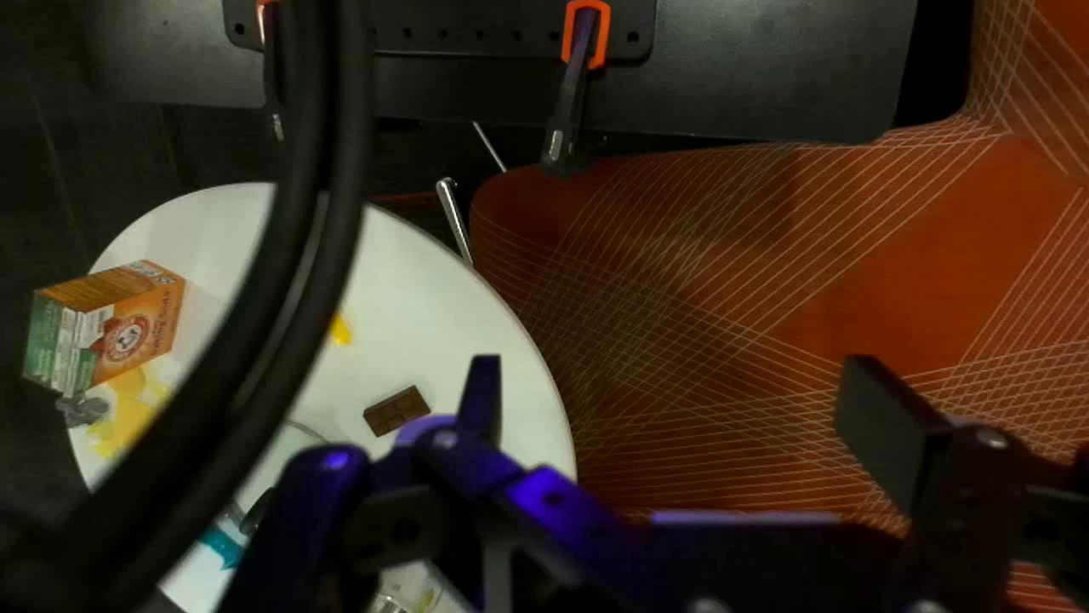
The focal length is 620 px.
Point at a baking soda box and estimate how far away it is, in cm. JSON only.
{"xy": [104, 316], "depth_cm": 55.9}
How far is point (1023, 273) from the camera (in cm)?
76.3
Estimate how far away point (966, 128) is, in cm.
74.6
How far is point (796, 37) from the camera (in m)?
0.469
